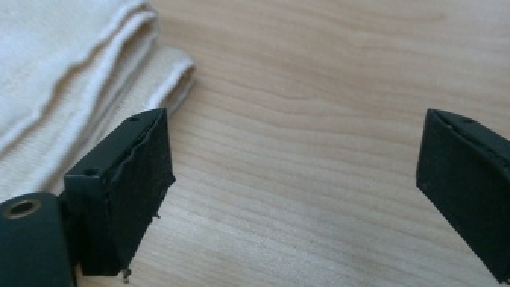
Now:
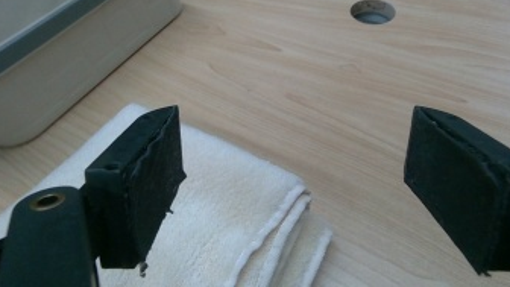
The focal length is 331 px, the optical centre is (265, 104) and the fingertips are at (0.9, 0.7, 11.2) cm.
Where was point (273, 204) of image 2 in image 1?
[107, 16]
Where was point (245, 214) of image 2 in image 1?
[70, 34]
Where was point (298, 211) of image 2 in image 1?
[135, 23]
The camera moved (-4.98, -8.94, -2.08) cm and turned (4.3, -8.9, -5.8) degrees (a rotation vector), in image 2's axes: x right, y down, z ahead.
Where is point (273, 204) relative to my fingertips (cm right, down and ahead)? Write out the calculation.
Same point in image 1: (107, 16)
Lens distortion: small
Corrected for the turn = (107, 16) rotated by (-4.3, 8.9, 5.8) degrees = (176, 34)
Disparity in y = 34 - 204 = -170 px
Pixels from centre = 34 - 104 = -70 px
Depth = (focal length * move down - pixels from centre * move ahead) / disparity = (331 * (-8.94) - (-70) * (-2.08)) / (-170) = (-2959.14 - 145.6) / (-170) = -3104.74 / (-170) = 18.3 cm
Right of the camera = (x - centre x) * depth / focal length = (273 - 265) * 18.3 / 331 = 0.4 cm
Down from the camera = (y - centre y) * depth / focal length = (204 - 104) * 18.3 / 331 = 5.5 cm
Offset = (right, down, depth) - fingertips = (0.4, 5.5, 18.3) - (0.9, 0.7, 11.2) = (-0.5, 4.8, 7.1) cm
If I closed now, would that point be between the fingertips? no
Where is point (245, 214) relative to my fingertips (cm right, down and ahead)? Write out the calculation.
Same point in image 1: (70, 34)
Lens distortion: small
Corrected for the turn = (70, 34) rotated by (-4.3, 8.9, 5.8) degrees = (142, 48)
Disparity in y = 48 - 214 = -166 px
Pixels from centre = 48 - 104 = -56 px
Depth = (focal length * move down - pixels from centre * move ahead) / disparity = (331 * (-8.94) - (-56) * (-2.08)) / (-166) = (-2959.14 - 116.48) / (-166) = -3075.62 / (-166) = 18.5 cm
Right of the camera = (x - centre x) * depth / focal length = (245 - 265) * 18.5 / 331 = -1.1 cm
Down from the camera = (y - centre y) * depth / focal length = (214 - 104) * 18.5 / 331 = 6.1 cm
Offset = (right, down, depth) - fingertips = (-1.1, 6.1, 18.5) - (0.9, 0.7, 11.2) = (-2.0, 5.4, 7.3) cm
If I closed now, would that point be between the fingertips? no
